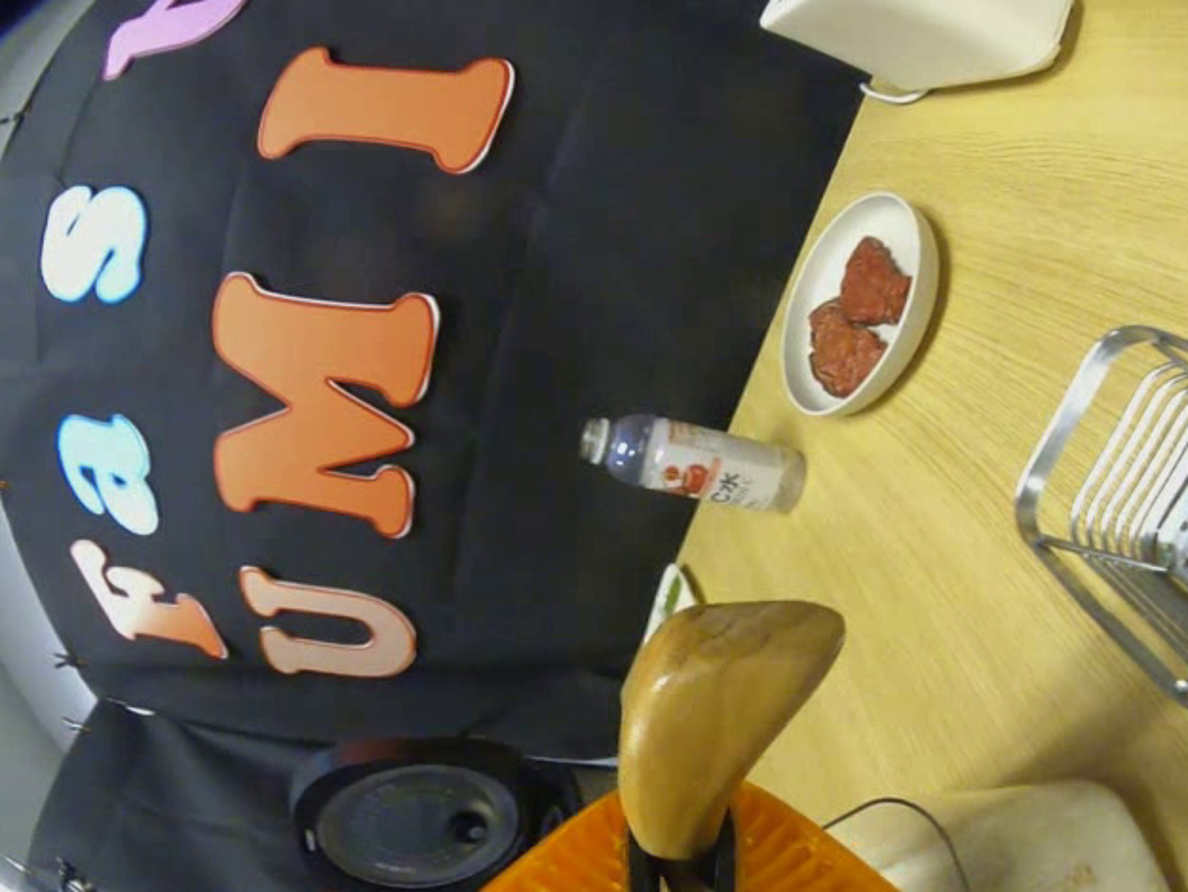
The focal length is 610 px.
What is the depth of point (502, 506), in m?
0.791
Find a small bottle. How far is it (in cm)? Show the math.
Location: (664, 455)
Endpoints: (581, 438), (801, 484)
Size in the image = sqrt((801 - 581)**2 + (484 - 438)**2) = 225 px
Real size ~ 18.6 cm
Distance = focal length * real size / size in the image = 610 * 18.6 / 225 = 50.4 cm
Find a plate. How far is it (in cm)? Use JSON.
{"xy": [884, 217], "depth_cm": 40.9}
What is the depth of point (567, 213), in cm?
57.7
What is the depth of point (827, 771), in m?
0.381
